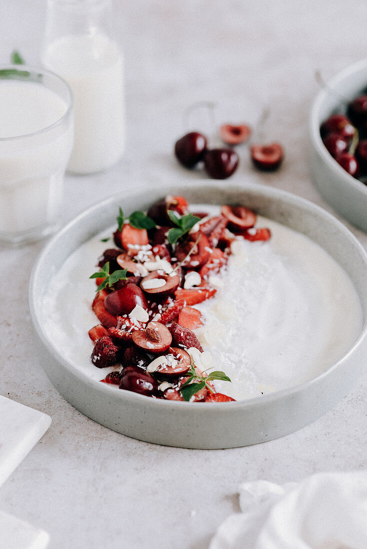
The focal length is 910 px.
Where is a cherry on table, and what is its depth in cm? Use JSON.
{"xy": [220, 163], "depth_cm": 70.4}
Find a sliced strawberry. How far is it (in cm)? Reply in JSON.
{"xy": [195, 294], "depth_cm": 57.7}
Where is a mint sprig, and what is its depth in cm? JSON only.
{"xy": [200, 382], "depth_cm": 51.6}
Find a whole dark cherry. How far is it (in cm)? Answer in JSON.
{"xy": [138, 381], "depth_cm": 51.0}
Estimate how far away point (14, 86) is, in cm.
64.3
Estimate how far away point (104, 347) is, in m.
0.533
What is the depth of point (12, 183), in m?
0.611
